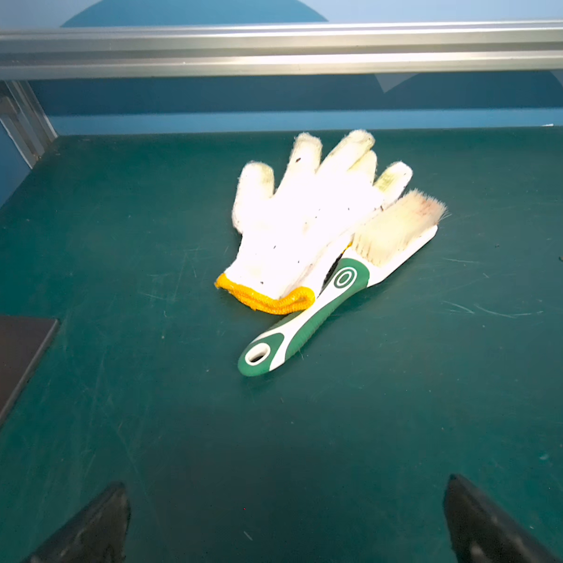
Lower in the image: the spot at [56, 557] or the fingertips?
The spot at [56, 557]
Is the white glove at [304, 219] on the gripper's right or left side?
Right
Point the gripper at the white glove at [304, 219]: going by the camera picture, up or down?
Up
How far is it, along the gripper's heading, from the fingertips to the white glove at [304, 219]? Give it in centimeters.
16.4 centimeters
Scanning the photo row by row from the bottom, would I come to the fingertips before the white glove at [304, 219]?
Yes
